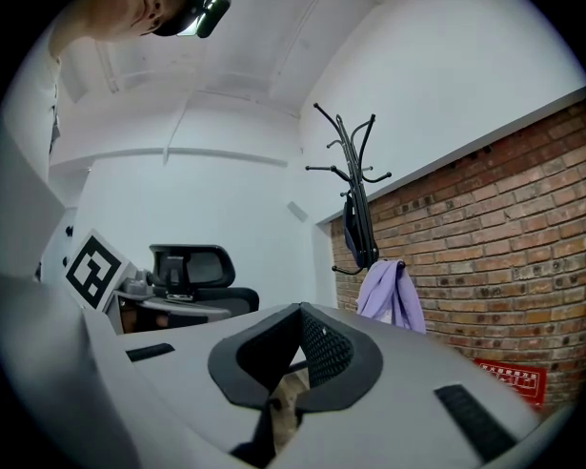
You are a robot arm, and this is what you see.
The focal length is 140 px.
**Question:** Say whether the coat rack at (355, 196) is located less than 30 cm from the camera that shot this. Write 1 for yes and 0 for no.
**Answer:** 0

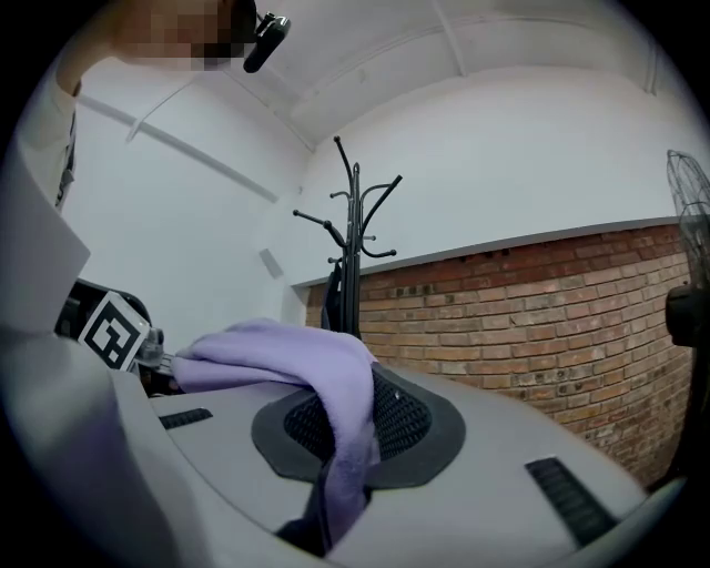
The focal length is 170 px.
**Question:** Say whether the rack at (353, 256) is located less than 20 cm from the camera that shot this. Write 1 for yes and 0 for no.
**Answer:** 0

